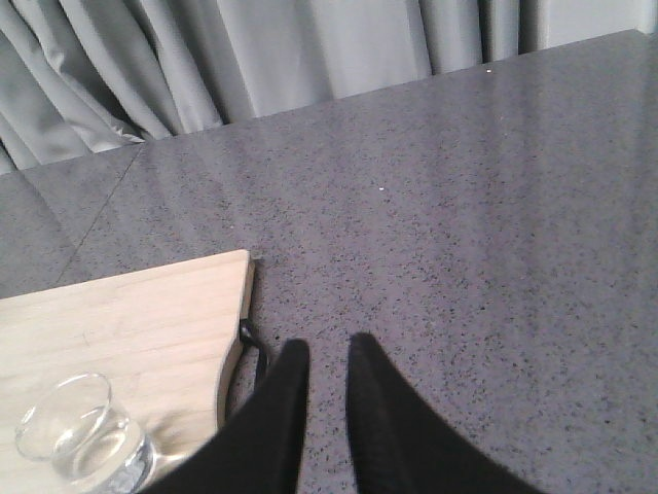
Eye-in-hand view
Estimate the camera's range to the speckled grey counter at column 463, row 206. approximately 0.439 m
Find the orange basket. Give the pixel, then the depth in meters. orange basket not found
